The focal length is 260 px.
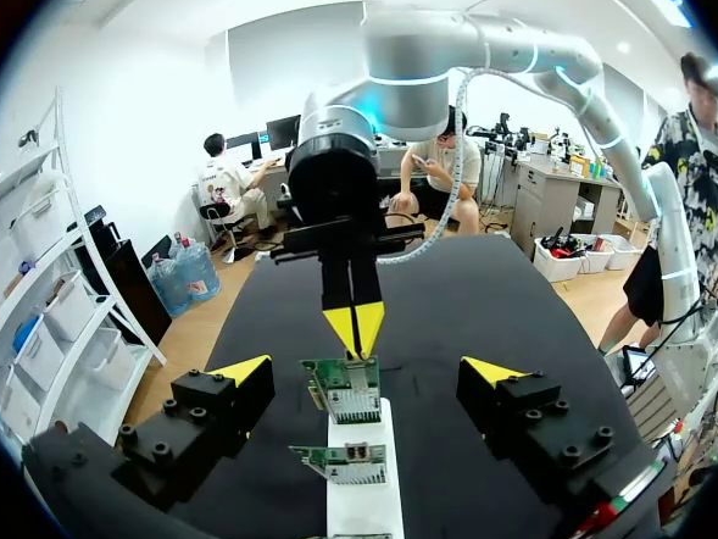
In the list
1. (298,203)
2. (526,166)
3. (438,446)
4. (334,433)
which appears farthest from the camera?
(526,166)

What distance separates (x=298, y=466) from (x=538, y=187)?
2.018m

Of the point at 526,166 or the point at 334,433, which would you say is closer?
the point at 334,433

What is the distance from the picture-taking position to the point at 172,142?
180.4 cm

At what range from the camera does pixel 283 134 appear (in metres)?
2.431

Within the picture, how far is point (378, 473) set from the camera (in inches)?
6.88

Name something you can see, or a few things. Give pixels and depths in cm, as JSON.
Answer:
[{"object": "small metal ports", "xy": [359, 455], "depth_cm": 14.9}]

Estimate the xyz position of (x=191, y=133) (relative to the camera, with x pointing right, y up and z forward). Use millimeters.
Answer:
(-1844, 1481, 2081)

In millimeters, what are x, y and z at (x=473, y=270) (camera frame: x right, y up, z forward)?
(252, -2, 527)

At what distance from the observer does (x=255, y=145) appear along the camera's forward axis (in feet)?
8.269

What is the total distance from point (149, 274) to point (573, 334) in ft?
7.289

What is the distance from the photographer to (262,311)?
486 millimetres

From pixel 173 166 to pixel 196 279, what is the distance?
125.9 centimetres

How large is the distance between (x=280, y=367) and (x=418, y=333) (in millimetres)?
229

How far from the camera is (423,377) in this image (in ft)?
1.101

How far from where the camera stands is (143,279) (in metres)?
1.303

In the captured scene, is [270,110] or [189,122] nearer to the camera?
[189,122]

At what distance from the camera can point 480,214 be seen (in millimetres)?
2487
